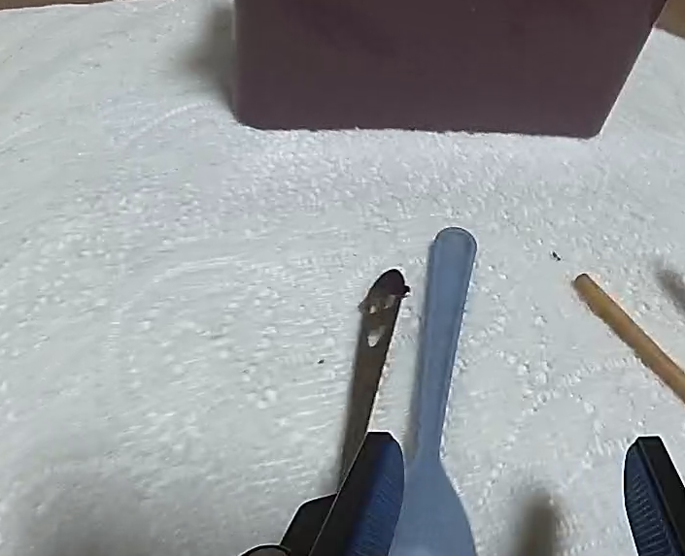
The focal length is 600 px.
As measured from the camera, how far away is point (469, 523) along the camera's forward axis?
142mm

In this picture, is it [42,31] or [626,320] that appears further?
[42,31]

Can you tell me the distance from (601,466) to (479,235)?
0.096m

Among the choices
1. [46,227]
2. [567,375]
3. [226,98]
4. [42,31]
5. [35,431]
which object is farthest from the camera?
[42,31]

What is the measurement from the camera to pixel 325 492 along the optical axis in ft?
0.481

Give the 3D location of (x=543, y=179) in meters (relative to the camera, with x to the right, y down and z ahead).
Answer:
(0.085, -0.043, 0.244)

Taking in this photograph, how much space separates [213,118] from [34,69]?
115 mm

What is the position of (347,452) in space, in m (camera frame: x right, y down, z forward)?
(0.000, 0.046, 0.154)

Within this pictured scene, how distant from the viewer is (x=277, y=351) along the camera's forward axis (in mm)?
174

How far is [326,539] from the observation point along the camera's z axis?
0.284ft

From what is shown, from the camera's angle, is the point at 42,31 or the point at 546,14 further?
the point at 42,31

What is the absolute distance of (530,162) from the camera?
0.820 ft

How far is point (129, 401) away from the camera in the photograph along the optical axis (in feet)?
0.521

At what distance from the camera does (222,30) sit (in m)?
0.304

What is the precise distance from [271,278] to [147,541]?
0.091 metres

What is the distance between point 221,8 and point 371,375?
25.1 cm

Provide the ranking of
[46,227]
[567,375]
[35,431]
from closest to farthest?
[35,431] → [567,375] → [46,227]

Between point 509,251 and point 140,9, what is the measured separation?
10.16 inches

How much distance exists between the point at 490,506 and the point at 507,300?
74 millimetres

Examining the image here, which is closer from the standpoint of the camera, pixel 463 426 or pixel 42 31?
pixel 463 426

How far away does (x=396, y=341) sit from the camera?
0.180 meters

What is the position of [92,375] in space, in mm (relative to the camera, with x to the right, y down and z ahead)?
(-75, 27, 163)

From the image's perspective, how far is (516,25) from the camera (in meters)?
0.219
